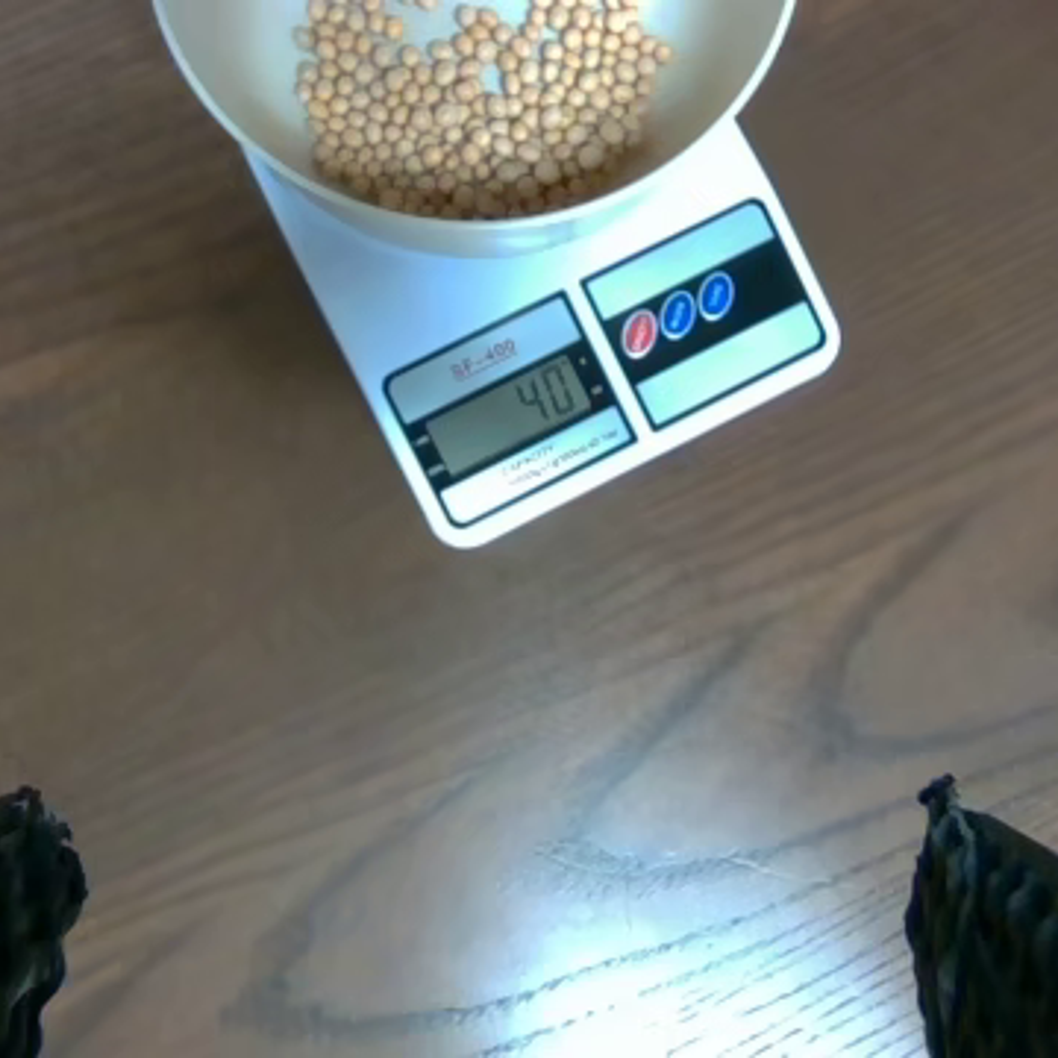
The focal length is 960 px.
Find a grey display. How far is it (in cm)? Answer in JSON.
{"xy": [539, 398], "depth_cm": 31.3}
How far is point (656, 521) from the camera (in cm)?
32.7
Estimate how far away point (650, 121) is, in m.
0.288
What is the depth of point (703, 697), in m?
0.322
